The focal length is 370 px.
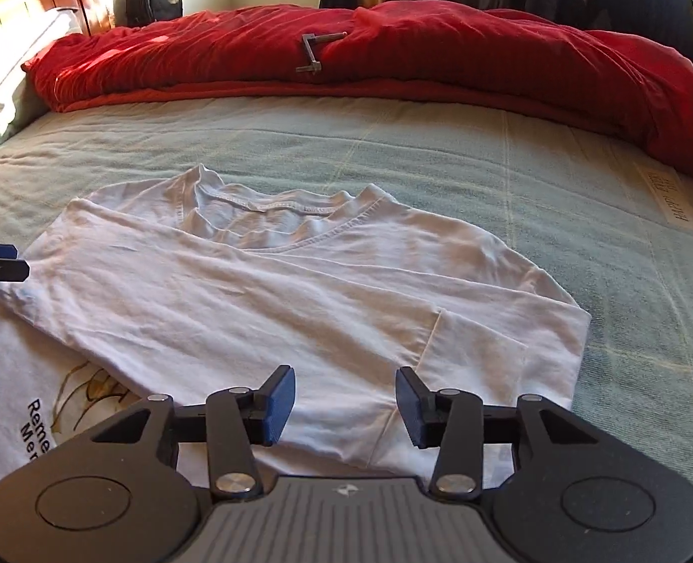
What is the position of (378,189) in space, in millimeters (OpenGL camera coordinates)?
(25, 73, -291)

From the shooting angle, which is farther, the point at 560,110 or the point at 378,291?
the point at 560,110

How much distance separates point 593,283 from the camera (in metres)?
0.23

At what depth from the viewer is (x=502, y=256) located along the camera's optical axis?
23.2cm

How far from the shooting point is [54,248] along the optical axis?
0.27m

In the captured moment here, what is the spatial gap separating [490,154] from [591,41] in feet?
1.13

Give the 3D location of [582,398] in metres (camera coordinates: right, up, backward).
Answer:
(0.132, -0.065, -0.171)

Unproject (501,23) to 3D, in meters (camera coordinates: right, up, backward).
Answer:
(0.234, 0.391, -0.430)

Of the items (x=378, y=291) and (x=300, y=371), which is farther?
(x=378, y=291)

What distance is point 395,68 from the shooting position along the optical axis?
48.4 centimetres

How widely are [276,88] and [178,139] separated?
7.27 inches

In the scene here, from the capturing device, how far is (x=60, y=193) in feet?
1.23

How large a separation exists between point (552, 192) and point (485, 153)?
0.286 ft

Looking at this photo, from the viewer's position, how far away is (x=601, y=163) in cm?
37.4

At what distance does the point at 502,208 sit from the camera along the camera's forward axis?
29.1cm

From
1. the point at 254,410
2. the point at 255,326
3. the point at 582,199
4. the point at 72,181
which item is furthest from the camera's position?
the point at 72,181

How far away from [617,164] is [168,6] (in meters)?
1.92

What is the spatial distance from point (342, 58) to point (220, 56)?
240 mm

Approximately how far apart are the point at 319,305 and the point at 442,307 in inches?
2.76

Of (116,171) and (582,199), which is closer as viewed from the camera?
(582,199)

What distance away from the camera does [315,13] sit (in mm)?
670

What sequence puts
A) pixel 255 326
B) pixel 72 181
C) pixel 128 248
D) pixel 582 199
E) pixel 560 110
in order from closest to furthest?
pixel 255 326, pixel 128 248, pixel 582 199, pixel 72 181, pixel 560 110

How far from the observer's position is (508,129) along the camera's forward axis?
41.8 cm
